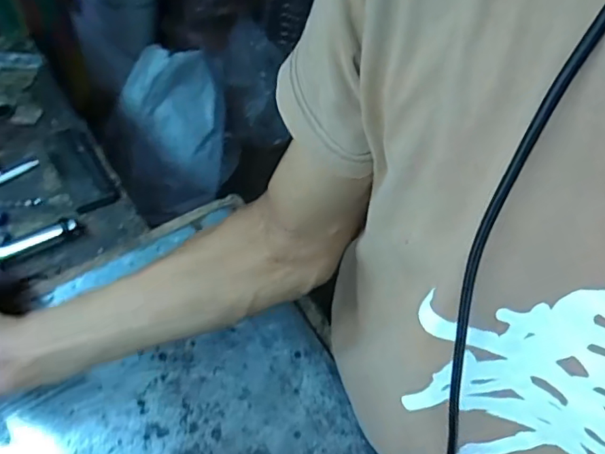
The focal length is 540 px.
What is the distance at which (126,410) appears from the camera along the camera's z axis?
0.525m

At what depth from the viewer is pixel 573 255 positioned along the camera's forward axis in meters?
0.224

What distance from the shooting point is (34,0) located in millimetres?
1457

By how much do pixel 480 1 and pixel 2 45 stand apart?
0.911 meters

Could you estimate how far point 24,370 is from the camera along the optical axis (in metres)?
0.438

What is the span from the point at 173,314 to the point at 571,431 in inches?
11.33

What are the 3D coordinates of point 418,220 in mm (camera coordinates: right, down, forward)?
(62, -3, 291)

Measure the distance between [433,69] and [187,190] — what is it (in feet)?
4.073

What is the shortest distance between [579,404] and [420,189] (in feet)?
0.428

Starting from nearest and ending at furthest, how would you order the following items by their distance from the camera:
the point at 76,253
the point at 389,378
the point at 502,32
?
the point at 502,32 < the point at 389,378 < the point at 76,253

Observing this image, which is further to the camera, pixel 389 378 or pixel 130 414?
pixel 130 414

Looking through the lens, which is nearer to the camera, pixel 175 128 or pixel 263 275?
pixel 263 275

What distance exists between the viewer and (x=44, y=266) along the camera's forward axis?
0.634 metres

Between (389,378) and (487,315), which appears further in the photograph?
(389,378)

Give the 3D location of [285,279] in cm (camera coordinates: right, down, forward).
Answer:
(-1.4, 4.2, 42.8)

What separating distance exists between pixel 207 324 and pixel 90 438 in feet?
0.604

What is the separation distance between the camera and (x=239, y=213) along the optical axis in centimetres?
43.5

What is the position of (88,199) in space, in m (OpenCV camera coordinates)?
(-0.273, -0.035, 0.690)

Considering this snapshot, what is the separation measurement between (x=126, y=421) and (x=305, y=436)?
0.562 feet

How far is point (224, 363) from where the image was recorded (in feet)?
1.818

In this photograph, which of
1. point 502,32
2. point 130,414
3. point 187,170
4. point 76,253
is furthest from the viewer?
point 187,170

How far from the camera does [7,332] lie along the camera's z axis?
0.441 metres

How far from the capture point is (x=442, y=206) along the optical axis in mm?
270
